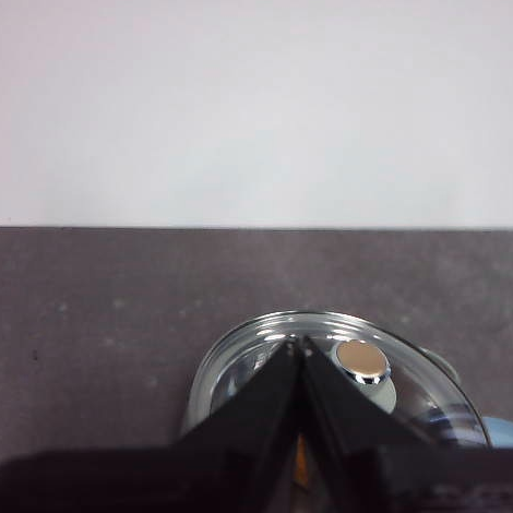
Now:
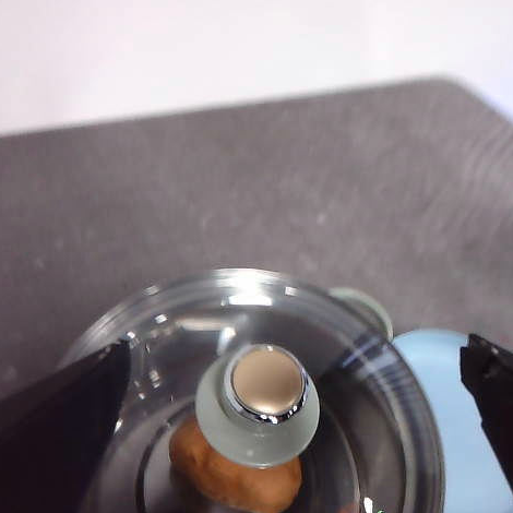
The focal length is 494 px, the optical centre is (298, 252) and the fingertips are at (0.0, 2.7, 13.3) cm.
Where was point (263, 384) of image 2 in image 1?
[358, 360]
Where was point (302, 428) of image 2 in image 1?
[386, 398]
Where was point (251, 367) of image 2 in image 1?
[351, 349]
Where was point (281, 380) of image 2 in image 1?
[372, 361]
